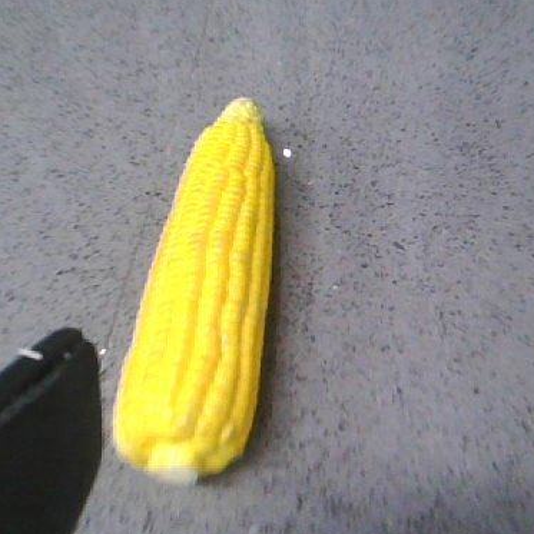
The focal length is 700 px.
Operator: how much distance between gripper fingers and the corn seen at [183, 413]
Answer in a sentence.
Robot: The Euclidean distance from the gripper fingertips to the corn seen at [183, 413] is 13.2 centimetres.
